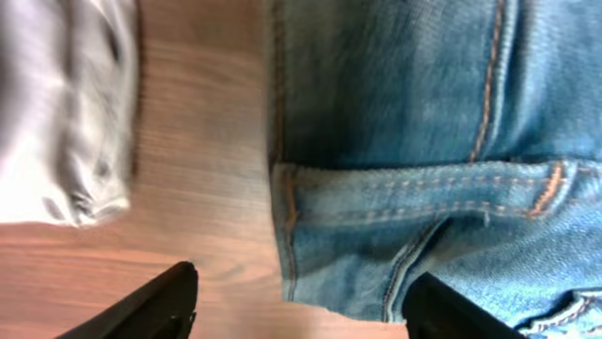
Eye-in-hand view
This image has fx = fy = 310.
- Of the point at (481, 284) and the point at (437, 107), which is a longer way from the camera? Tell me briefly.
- The farther one is the point at (481, 284).
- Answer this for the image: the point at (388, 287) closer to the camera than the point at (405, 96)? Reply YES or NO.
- NO
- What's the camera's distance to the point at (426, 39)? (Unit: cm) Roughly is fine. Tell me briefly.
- I'd estimate 16 centimetres.
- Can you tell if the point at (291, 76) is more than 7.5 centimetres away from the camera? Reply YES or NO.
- YES
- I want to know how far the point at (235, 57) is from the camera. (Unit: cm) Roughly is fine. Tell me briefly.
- Approximately 17 centimetres.
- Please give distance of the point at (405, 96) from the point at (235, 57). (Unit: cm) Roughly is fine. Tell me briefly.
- Approximately 10 centimetres.
